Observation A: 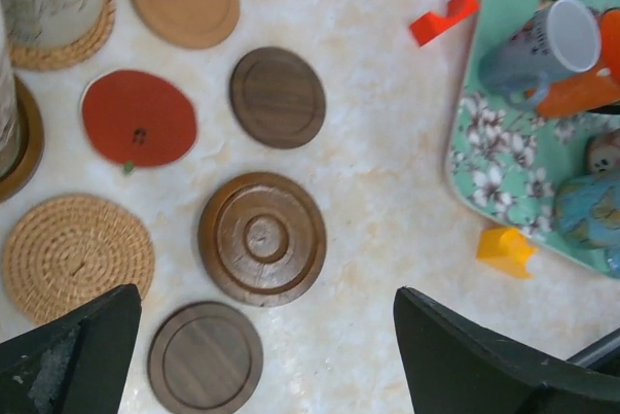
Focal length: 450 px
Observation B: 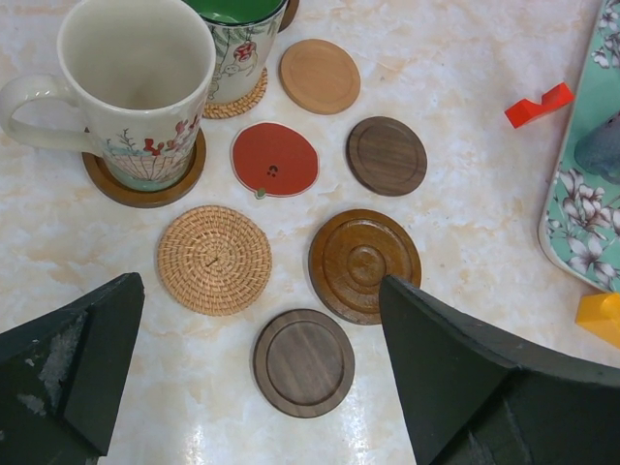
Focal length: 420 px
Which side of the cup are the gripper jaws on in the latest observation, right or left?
right
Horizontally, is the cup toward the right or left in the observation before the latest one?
right
